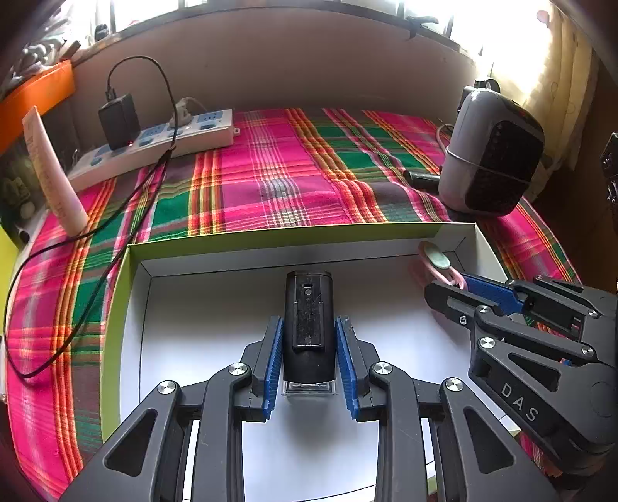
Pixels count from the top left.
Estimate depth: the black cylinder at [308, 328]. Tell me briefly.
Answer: 10.9cm from the camera.
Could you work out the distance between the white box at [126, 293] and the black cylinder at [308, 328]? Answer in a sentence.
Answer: The distance is about 10.4cm.
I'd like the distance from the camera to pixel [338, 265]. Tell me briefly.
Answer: 15.5cm from the camera.
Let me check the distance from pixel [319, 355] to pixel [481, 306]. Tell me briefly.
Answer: 8.7cm or so.
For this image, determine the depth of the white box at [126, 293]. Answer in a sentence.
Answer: The white box at [126, 293] sits about 10.6cm away.
